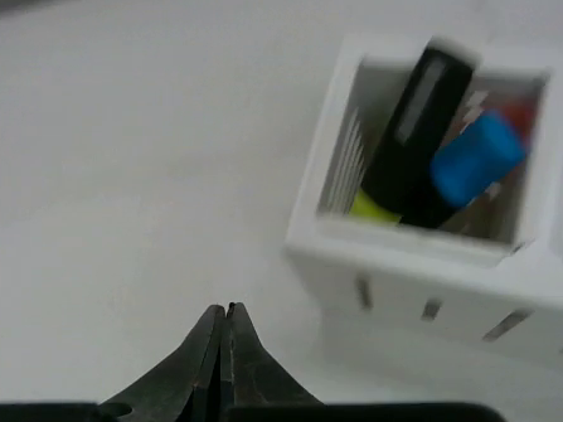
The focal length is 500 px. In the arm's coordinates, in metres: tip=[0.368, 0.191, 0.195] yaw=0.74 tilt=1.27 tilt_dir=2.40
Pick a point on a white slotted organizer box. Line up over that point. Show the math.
White slotted organizer box: pixel (535, 279)
Going straight down, the gripper lands at: (317, 381)
Error right in the picture: about 0.094 m
Error up in the picture: about 0.014 m
Picture right, in the arm's axes = (cos(yaw), sin(yaw)) = (cos(0.74), sin(0.74)) = (0.738, 0.674)
Picture up, in the arm's axes = (-sin(yaw), cos(yaw)) = (-0.674, 0.738)
Move = error right * picture right + error up * picture up = 0.094 * (0.738, 0.674) + 0.014 * (-0.674, 0.738) = (0.060, 0.074) m
Target = tip + move = (0.368, 0.191) + (0.060, 0.074) = (0.428, 0.265) m
Length of the move = sqrt(0.060^2 + 0.074^2) = 0.095 m
Already lined up (within 0.02 m)? 0.095 >= 0.02, so no
